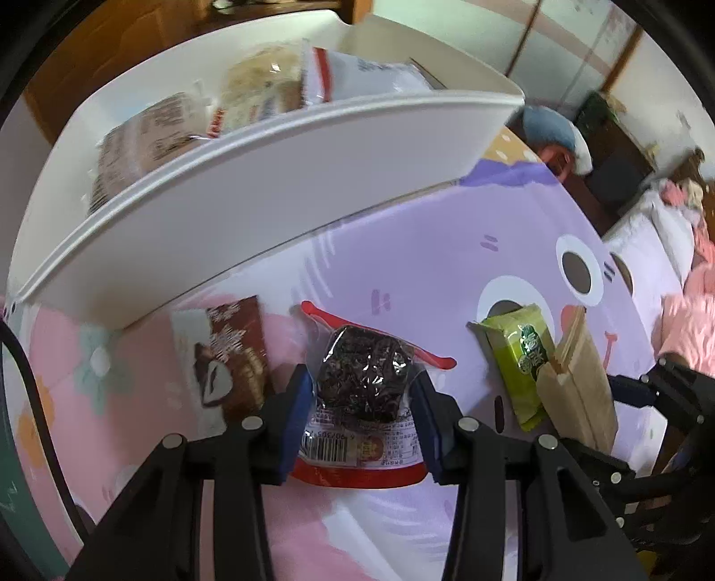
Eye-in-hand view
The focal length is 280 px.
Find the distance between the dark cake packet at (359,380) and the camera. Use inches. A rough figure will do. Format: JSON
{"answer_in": 4}
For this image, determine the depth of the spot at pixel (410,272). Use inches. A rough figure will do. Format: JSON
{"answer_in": 6}
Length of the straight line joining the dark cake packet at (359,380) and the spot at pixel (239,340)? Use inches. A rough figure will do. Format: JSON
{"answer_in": 3}
